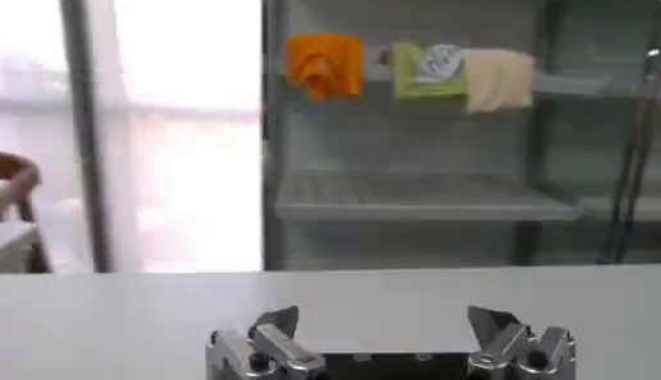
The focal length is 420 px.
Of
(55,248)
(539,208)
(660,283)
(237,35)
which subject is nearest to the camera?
(660,283)

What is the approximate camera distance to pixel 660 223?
64.37 inches

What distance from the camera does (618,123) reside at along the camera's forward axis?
143.3 centimetres

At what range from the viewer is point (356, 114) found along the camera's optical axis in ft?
4.787

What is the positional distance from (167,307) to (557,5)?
1510 mm

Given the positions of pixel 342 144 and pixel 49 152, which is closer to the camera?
pixel 342 144

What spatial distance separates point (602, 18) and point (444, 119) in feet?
1.788

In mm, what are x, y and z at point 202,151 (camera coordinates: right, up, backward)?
(-491, 148, -1671)

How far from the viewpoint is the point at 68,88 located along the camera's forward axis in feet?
5.319

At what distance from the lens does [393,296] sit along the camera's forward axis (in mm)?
513

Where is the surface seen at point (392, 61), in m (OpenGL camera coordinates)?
(0.159, 0.325, -1.078)

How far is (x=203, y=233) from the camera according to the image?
1745 millimetres

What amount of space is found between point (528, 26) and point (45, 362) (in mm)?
1630

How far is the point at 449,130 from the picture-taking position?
1496mm

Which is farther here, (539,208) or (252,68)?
(252,68)

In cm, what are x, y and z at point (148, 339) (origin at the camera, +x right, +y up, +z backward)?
(-17.8, -14.8, -41.8)

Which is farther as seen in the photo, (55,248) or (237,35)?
(55,248)

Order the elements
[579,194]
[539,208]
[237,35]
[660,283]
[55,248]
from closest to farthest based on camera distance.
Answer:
[660,283], [539,208], [579,194], [237,35], [55,248]

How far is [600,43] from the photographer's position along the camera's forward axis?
1180 millimetres

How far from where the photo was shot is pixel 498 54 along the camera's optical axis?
3.582 feet

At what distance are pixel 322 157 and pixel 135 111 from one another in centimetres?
73.8

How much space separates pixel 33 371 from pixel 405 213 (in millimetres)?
899

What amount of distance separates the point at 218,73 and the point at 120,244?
79.8 centimetres
